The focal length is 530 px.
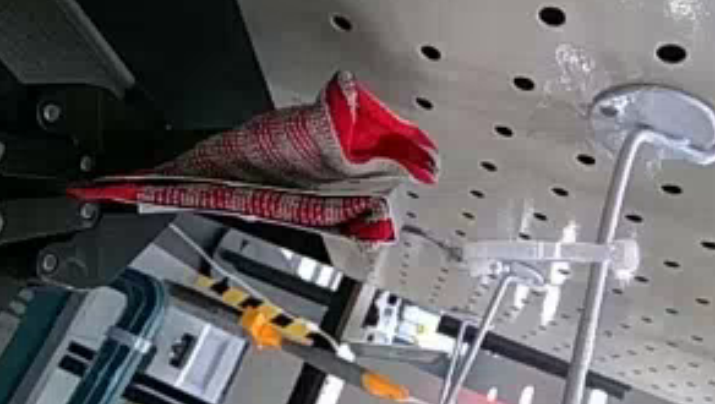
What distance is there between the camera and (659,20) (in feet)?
0.372

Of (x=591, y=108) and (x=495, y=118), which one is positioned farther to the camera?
(x=495, y=118)

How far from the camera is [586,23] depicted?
0.123 m

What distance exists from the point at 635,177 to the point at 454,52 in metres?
0.077

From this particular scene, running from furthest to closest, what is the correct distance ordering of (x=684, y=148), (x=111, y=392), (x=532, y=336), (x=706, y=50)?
(x=532, y=336), (x=111, y=392), (x=684, y=148), (x=706, y=50)

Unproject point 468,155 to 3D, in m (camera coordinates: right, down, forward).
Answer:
(0.044, -0.019, 0.207)

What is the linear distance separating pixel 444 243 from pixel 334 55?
171 millimetres

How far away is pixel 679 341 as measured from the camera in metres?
0.314

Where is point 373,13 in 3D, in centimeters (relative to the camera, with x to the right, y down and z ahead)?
(0.5, -5.5, 15.3)

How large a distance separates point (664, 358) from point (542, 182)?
0.244 metres

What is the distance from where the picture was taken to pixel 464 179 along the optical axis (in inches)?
9.04

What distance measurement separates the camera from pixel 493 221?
10.16 inches

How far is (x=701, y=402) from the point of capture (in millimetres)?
442

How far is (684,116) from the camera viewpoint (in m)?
0.133

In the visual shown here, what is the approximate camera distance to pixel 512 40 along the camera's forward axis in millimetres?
139

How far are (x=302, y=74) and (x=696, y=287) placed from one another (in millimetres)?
199

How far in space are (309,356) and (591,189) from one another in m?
0.327

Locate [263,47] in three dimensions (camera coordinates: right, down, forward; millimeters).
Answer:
(-35, -57, 197)

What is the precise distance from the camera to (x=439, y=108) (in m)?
0.185

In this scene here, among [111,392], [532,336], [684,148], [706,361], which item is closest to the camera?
[684,148]

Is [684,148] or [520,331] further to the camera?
[520,331]

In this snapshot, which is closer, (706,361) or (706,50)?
(706,50)

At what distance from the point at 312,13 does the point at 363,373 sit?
35.0 centimetres
